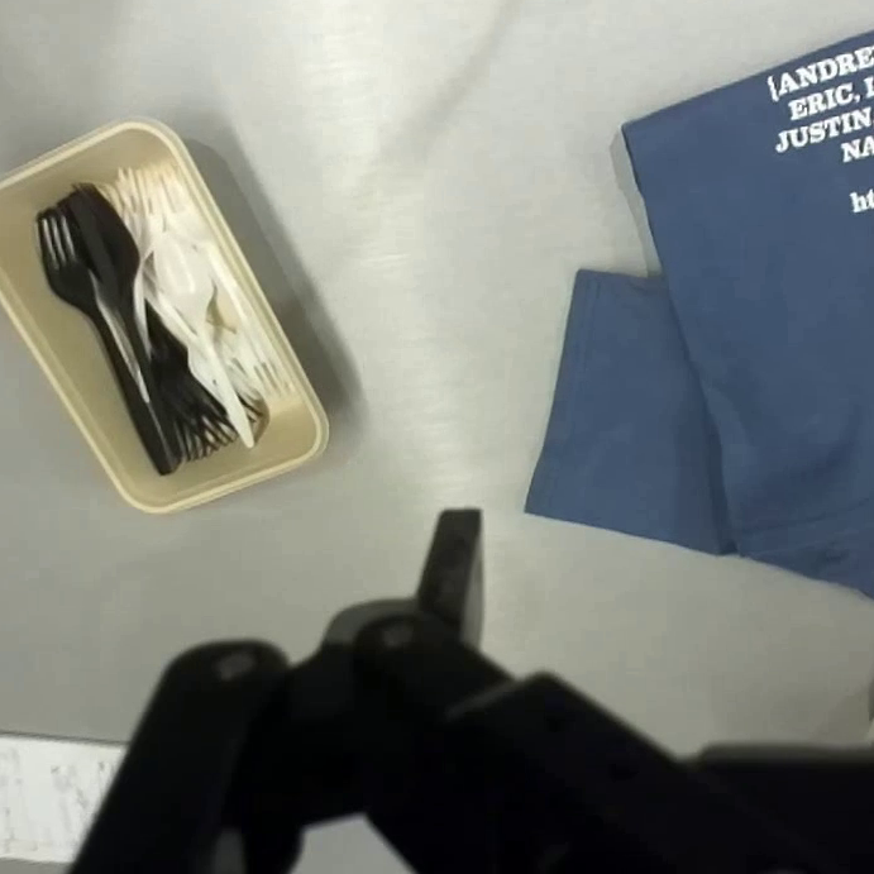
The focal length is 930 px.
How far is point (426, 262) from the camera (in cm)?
57.4
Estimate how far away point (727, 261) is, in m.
0.551
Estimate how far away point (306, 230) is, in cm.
57.4
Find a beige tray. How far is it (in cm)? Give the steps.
Position in the image: (137, 142)
Edge pixels: (51, 152), (235, 490)
Apparent size = sqrt((235 - 51)**2 + (490 - 152)**2) = 385 px
Physical size ~ 22.2 cm
Distance from the camera = focal length * physical size / apparent size = 930 * 22.2 / 385 = 53.6 cm
